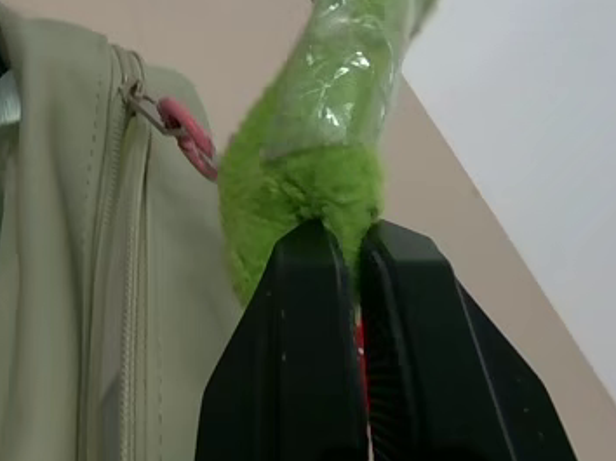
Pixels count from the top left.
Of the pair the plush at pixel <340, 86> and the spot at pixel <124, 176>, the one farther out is the spot at pixel <124, 176>.
